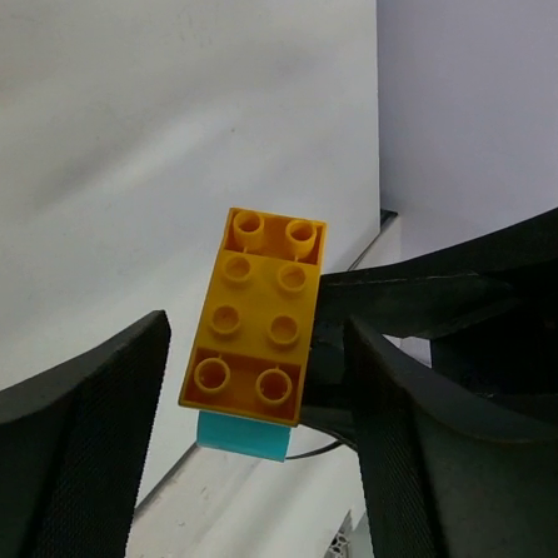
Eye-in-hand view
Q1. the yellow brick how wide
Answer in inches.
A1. 1.2

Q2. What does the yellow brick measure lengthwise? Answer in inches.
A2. 2.4

